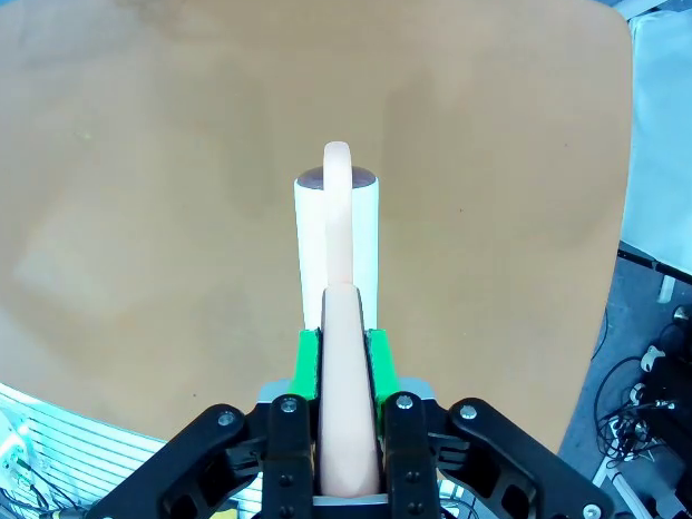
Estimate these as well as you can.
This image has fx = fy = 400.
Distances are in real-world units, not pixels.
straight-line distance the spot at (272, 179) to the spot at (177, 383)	10.5 inches
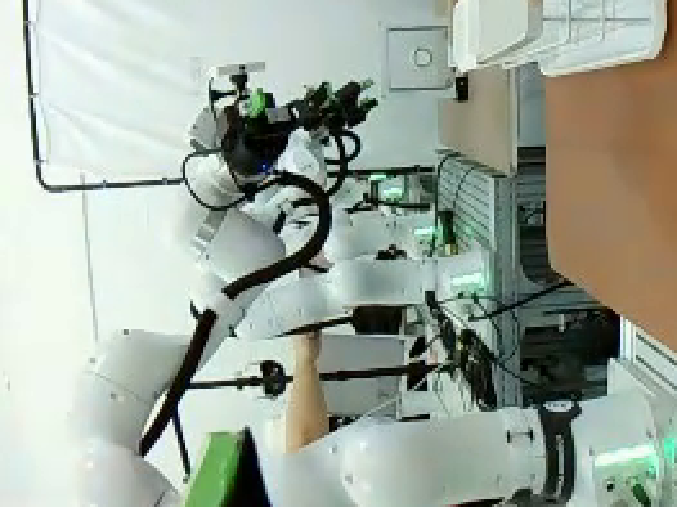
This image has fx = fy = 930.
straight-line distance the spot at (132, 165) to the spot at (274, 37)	29.5 inches
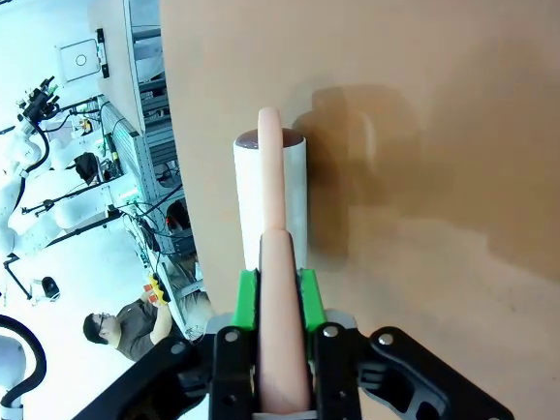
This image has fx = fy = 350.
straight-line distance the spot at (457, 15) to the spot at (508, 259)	4.1 inches
